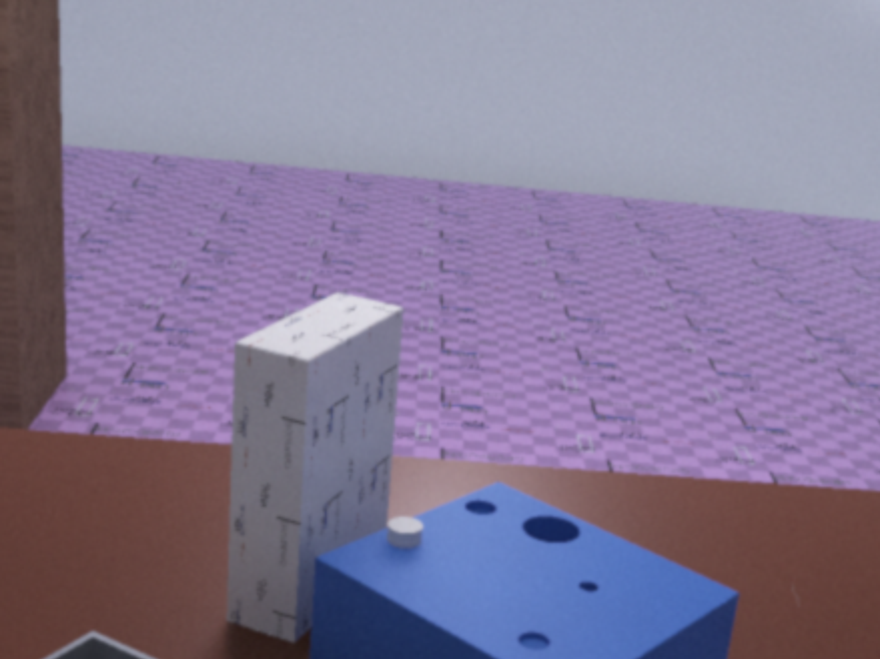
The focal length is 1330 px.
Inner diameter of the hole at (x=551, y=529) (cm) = 3 centimeters
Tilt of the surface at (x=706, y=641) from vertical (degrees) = 0 degrees
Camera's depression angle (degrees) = 19 degrees
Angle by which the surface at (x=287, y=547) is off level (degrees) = 90 degrees
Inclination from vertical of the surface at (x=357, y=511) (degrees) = 0 degrees
